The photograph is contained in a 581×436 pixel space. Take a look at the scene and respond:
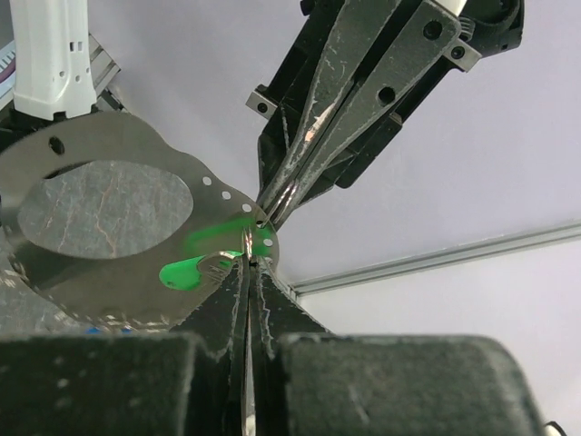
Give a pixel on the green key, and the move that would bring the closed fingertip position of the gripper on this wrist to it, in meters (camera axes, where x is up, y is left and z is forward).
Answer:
[185, 271], offset (-0.005, 0.029, 0.016)

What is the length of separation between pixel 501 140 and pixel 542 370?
1.382 ft

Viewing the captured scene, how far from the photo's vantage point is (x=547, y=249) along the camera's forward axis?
88.5 cm

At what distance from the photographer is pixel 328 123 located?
175 millimetres

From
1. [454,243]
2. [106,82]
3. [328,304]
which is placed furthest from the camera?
[328,304]

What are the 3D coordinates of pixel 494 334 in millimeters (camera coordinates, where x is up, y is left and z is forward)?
(-234, -406, 822)

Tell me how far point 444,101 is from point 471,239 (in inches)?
14.72

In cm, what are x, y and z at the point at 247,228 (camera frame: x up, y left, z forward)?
(-0.4, 1.8, 16.1)

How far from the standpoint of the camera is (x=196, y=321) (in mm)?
84

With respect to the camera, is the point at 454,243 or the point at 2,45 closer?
the point at 2,45

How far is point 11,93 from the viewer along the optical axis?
18.49 inches

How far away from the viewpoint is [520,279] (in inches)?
34.23

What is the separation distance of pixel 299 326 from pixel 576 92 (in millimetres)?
766

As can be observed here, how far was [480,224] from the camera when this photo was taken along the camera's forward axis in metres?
0.889

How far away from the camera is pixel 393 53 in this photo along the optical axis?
17.4cm

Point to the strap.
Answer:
[97,136]

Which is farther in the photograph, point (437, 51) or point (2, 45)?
point (2, 45)

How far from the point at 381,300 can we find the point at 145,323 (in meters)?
0.869

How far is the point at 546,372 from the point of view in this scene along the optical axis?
29.24 inches
